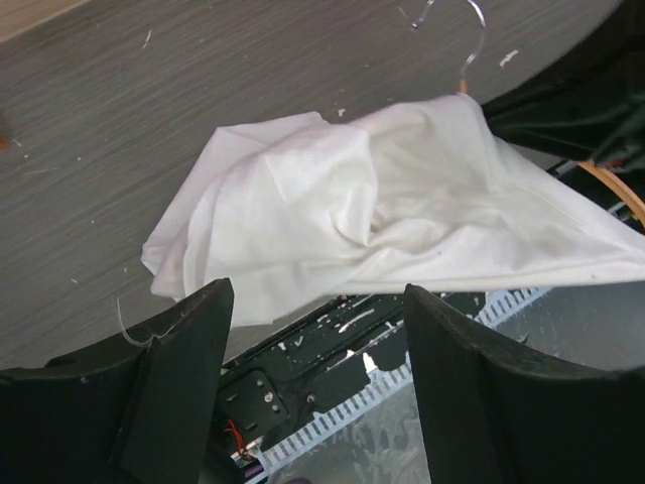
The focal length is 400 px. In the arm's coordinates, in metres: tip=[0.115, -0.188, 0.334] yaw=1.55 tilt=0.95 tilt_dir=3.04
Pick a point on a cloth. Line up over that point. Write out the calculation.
Cloth: pixel (303, 209)
Going straight down, the gripper lands at: (300, 281)
Offset right in the image ≈ 0.001 m
Offset up in the image ≈ 0.044 m
Image right, in the arm's axes = (cos(yaw), sin(yaw)) = (cos(1.55), sin(1.55)) = (0.021, 1.000)
Image up, in the arm's axes = (-sin(yaw), cos(yaw)) = (-1.000, 0.021)
Move = offset right × image right + offset up × image up = 0.001 × (0.021, 1.000) + 0.044 × (-1.000, 0.021) = (-0.044, 0.002) m
New position = tip + move = (0.115, -0.188) + (-0.044, 0.002) = (0.071, -0.186) m
Distance to move = √((-0.044)² + 0.002²) = 0.044 m
Already lined up (within 0.02 m)? 0.044 ≥ 0.02, so no
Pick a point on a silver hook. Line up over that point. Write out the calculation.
Silver hook: pixel (465, 83)
Going straight down, the gripper lands at: (300, 281)
Offset right in the image ≈ 0.210 m
Offset up in the image ≈ 0.237 m
Image right, in the arm's axes = (cos(yaw), sin(yaw)) = (cos(1.55), sin(1.55)) = (0.021, 1.000)
Image up, in the arm's axes = (-sin(yaw), cos(yaw)) = (-1.000, 0.021)
Move = offset right × image right + offset up × image up = 0.210 × (0.021, 1.000) + 0.237 × (-1.000, 0.021) = (-0.233, 0.215) m
New position = tip + move = (0.115, -0.188) + (-0.233, 0.215) = (-0.118, 0.027) m
Distance to move = √((-0.233)² + 0.215²) = 0.317 m
Already lined up (within 0.02 m)? 0.317 ≥ 0.02, so no
